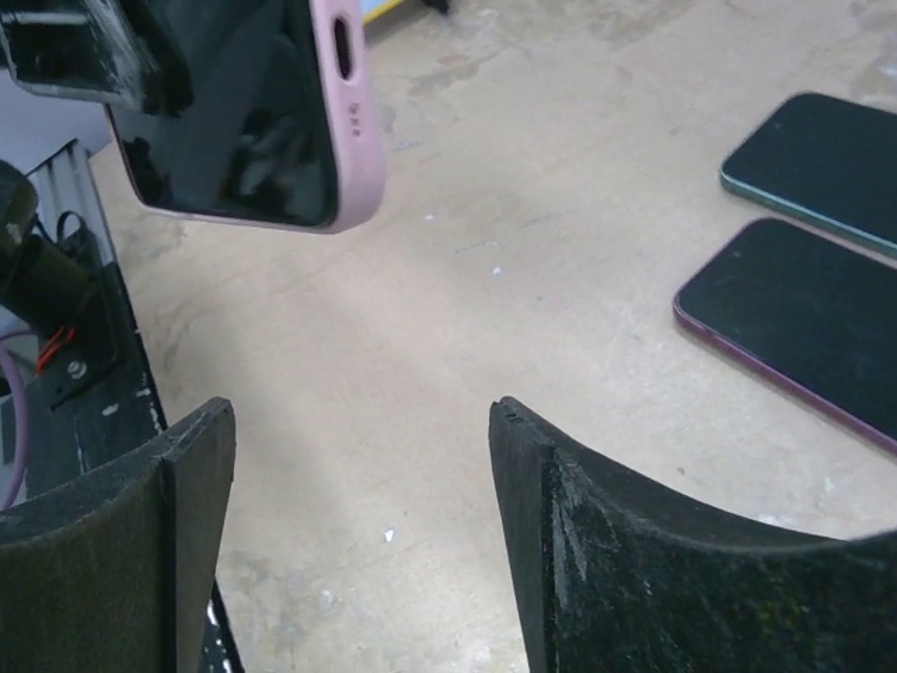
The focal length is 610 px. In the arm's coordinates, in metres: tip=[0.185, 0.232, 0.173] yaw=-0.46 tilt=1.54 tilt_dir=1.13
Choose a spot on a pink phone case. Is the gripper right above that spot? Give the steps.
Pink phone case: at (351, 111)
Where the gripper would land: (519, 578)
Gap right in the picture: about 0.022 m, ignoring height (the point only appears left of the landing spot because of the viewpoint)
Gap up in the picture: about 0.036 m
Picture right, in the arm's axes = (cos(yaw), sin(yaw)) = (cos(-0.46), sin(-0.46)) = (0.896, -0.444)
Picture up, in the arm's axes = (-sin(yaw), cos(yaw)) = (0.444, 0.896)
Move = gap right * picture right + gap up * picture up = 0.022 * (0.896, -0.444) + 0.036 * (0.444, 0.896) = (0.036, 0.022) m
Goal = tip + move = (0.185, 0.232) + (0.036, 0.022) = (0.221, 0.254) m
Length of the move = sqrt(0.036^2 + 0.022^2) = 0.042 m
Lined up (within 0.02 m)? 0.042 >= 0.02, so no
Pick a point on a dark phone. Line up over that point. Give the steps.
Dark phone: at (826, 318)
Where the gripper would land: (519, 578)
Gap right in the picture: about 0.151 m
Gap up in the picture: about 0.091 m
Picture right, in the arm's axes = (cos(yaw), sin(yaw)) = (cos(-0.46), sin(-0.46)) = (0.896, -0.444)
Picture up, in the arm's axes = (-sin(yaw), cos(yaw)) = (0.444, 0.896)
Move = gap right * picture right + gap up * picture up = 0.151 * (0.896, -0.444) + 0.091 * (0.444, 0.896) = (0.176, 0.014) m
Goal = tip + move = (0.185, 0.232) + (0.176, 0.014) = (0.361, 0.246) m
Length of the move = sqrt(0.176^2 + 0.014^2) = 0.177 m
Lined up to begin with (within 0.02 m)? 0.177 >= 0.02, so no
